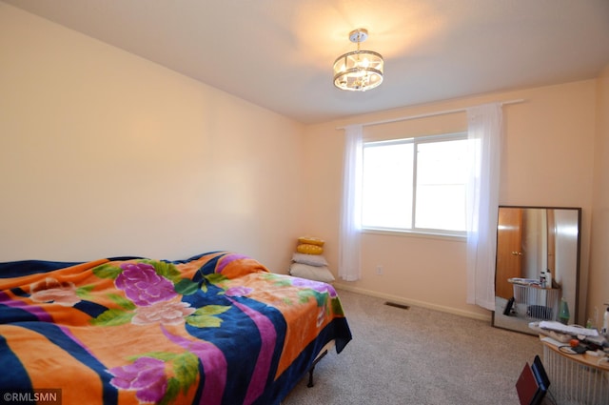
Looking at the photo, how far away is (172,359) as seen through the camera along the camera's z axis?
108 cm

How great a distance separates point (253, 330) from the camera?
1.39 m

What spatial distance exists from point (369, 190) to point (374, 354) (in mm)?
2170

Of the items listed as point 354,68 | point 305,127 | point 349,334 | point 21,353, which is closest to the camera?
point 21,353

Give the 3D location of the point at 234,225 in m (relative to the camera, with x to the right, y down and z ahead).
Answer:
(-0.84, 0.27, 3.05)

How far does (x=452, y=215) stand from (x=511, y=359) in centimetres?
153

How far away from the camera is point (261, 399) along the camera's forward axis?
1312mm

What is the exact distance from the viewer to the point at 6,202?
1612mm

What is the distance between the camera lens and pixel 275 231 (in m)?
3.63

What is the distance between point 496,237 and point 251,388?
2837 millimetres

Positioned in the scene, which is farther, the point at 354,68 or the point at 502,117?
the point at 502,117

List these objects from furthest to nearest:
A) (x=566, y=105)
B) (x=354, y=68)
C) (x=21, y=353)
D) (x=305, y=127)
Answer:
(x=305, y=127)
(x=566, y=105)
(x=354, y=68)
(x=21, y=353)

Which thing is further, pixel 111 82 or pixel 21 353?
pixel 111 82

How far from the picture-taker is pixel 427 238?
3205 millimetres

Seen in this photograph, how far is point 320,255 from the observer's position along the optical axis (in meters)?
3.72

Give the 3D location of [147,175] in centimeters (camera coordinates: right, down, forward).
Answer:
(-140, -24, 226)

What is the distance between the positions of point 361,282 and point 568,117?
9.53ft

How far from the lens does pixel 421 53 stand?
2.07 metres

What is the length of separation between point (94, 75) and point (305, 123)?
2.69 m

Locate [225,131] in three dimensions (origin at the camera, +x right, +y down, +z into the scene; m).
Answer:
(-0.91, -0.81, 2.91)

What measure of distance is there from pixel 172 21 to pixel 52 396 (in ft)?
6.86

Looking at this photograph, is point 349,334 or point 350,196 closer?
point 349,334

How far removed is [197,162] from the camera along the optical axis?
2645 millimetres
